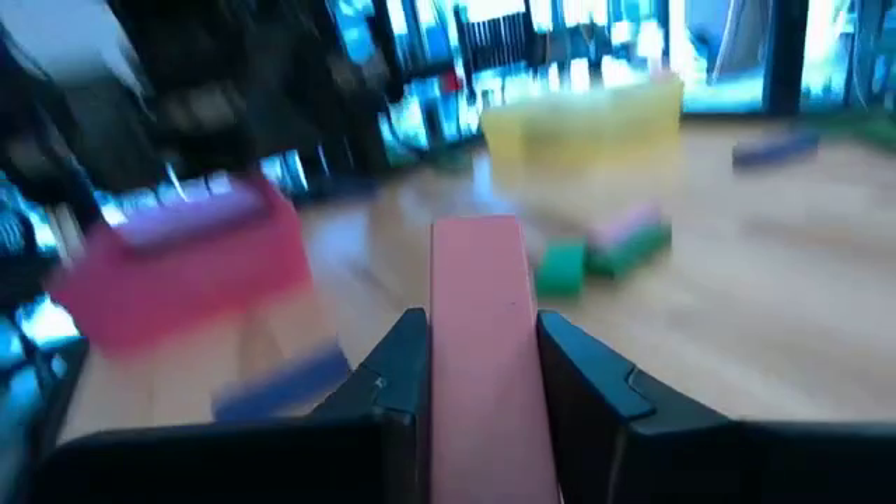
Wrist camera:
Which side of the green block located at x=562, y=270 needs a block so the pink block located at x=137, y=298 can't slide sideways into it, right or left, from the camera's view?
Left.

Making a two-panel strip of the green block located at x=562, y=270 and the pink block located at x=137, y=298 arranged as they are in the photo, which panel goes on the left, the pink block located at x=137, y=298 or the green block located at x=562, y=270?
The pink block.

